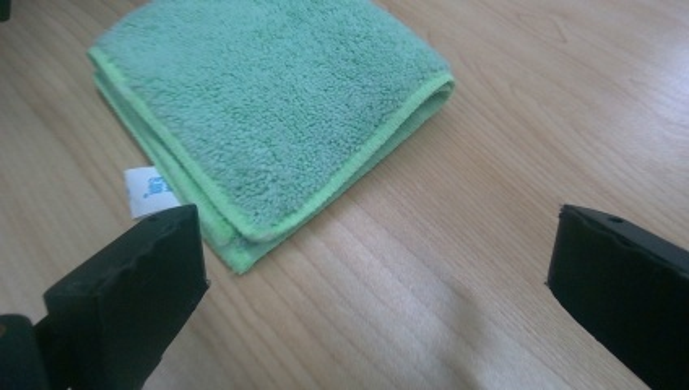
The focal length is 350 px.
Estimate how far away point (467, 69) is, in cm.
18.1
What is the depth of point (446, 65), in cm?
14.2
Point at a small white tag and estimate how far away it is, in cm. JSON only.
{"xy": [151, 197], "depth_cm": 13.7}
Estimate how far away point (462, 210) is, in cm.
14.4
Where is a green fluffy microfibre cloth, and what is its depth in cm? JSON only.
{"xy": [267, 93], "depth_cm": 14.5}
